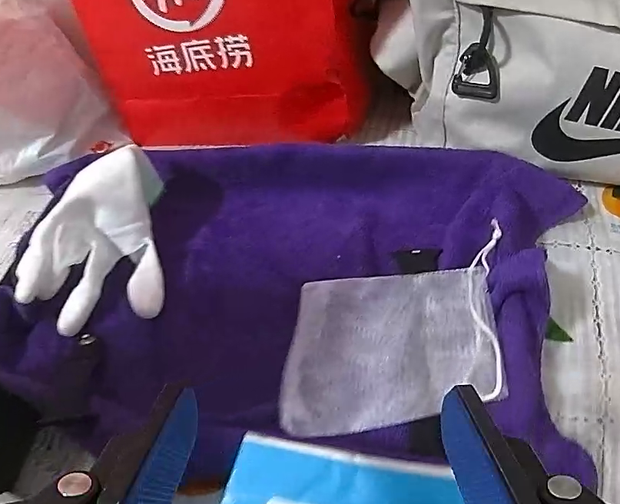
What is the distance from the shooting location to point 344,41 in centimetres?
32.5

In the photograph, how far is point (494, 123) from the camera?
0.302 m

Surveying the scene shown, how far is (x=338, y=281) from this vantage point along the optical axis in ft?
0.869

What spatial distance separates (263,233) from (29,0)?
35.6cm

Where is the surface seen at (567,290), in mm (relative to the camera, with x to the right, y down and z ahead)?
(157, 22, 257)

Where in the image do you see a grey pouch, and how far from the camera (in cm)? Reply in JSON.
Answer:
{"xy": [379, 356], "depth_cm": 22.6}

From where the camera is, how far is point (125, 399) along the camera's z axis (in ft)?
0.799

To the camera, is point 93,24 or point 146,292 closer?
point 146,292

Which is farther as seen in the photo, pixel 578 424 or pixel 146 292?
pixel 146 292

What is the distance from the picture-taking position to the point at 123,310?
290 mm

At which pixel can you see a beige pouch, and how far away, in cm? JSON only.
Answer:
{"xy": [602, 56], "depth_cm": 24.5}

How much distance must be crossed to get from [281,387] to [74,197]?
18.2 centimetres

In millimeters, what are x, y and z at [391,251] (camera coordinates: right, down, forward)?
(51, 0, 292)

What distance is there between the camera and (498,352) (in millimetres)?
201

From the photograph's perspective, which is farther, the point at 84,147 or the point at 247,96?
the point at 84,147

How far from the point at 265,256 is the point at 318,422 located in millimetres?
125

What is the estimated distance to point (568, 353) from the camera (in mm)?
230

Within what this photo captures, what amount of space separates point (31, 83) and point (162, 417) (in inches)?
15.81

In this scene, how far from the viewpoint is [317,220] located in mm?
318
